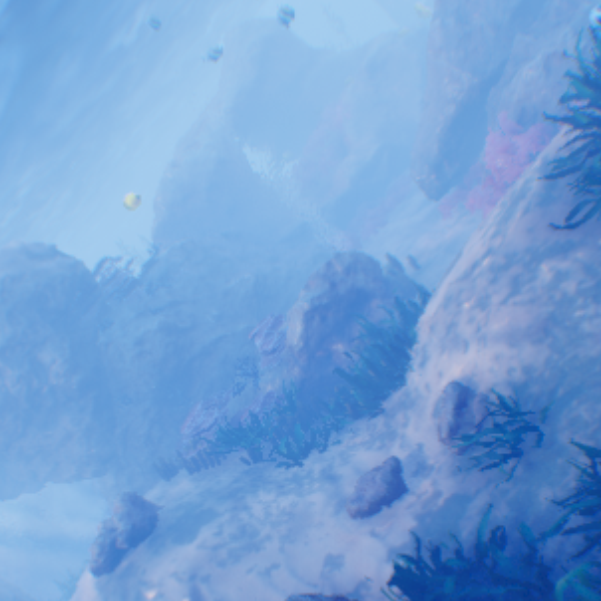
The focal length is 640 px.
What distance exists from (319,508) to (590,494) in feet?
17.1

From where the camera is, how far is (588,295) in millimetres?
9254

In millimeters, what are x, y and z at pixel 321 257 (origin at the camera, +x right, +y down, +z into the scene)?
(726, -1385, 25365)

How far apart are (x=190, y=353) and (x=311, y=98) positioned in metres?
19.9

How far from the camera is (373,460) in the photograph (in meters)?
11.9

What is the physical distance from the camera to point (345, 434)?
13.5 m

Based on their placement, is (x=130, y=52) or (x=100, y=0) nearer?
(x=100, y=0)

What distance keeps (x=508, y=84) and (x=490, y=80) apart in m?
1.79

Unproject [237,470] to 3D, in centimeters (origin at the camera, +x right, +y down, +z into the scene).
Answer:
(-152, 413, 1476)

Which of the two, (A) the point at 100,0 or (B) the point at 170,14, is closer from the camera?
(A) the point at 100,0

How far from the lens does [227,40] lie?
3644cm

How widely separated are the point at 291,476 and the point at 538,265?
20.7ft

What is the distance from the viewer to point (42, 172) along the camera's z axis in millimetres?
32621

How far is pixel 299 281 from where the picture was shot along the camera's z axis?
23878 mm

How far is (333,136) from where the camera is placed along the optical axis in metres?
32.2

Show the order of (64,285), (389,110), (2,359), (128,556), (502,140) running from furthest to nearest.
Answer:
(389,110)
(64,285)
(2,359)
(502,140)
(128,556)

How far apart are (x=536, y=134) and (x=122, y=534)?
1268 cm

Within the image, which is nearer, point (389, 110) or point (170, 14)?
point (389, 110)

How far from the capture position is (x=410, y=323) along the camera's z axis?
47.1 ft

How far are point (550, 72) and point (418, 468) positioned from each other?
1015 centimetres

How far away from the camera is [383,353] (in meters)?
12.9

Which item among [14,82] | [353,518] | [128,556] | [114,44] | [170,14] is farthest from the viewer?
[170,14]

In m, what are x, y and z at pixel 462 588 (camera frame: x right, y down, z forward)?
(2.00, 3.55, 7.42)
